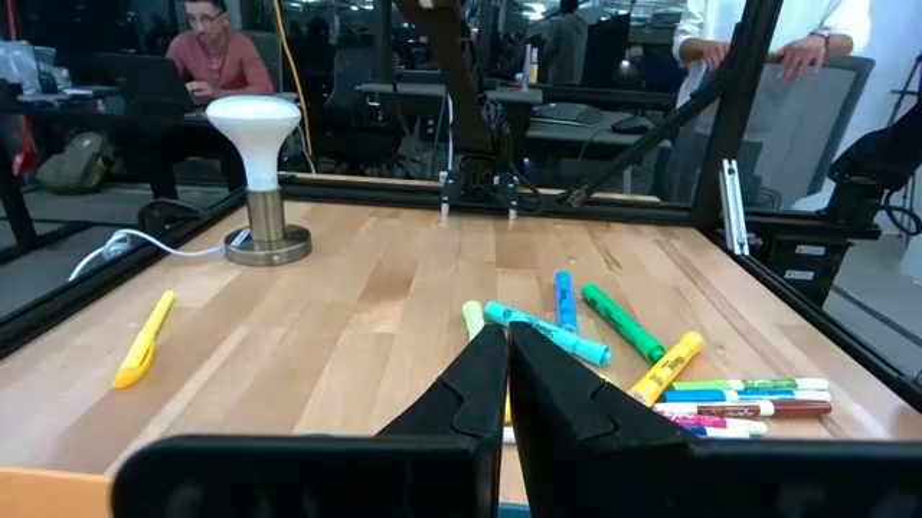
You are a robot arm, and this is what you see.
Prompt: If the gripper moved sideways into the green marker at x=651, y=350, which side of the gripper, left or right, would trail behind the contact, as the camera sees it?
Response: left

Prompt: If this photo were rotated 90 degrees counterclockwise, would the yellow marker at x=136, y=364 be above or below the green marker at x=651, y=350?
Response: below

